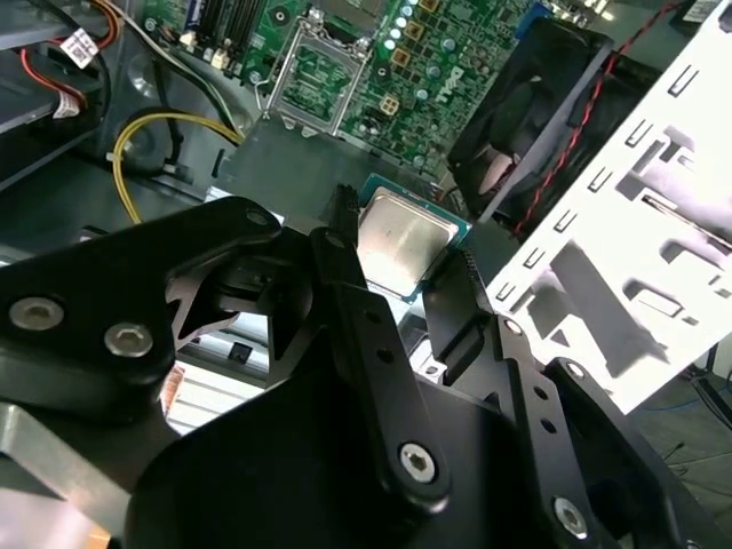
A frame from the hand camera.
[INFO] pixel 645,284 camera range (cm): 42.4
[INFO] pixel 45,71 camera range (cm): 29.8
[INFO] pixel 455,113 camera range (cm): 32.6
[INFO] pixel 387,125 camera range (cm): 33.0
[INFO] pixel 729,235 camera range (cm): 39.4
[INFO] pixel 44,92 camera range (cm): 27.0
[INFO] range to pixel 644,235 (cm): 39.4
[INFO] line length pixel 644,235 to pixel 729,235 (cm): 7.5
